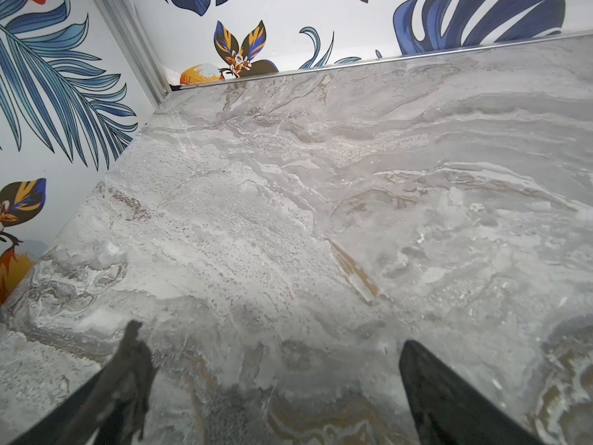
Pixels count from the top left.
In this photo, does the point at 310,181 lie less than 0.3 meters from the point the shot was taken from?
Yes

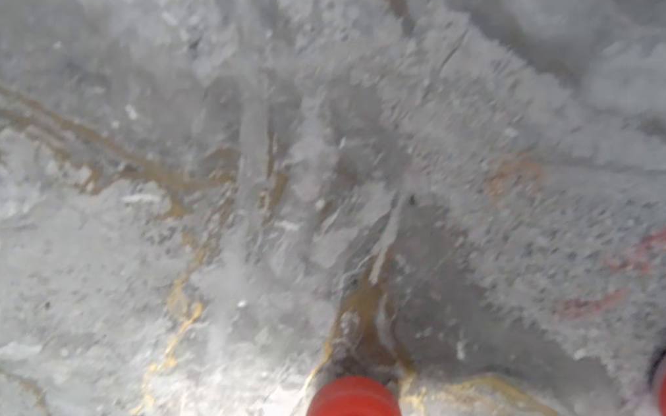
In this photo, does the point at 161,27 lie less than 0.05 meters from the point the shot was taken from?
No

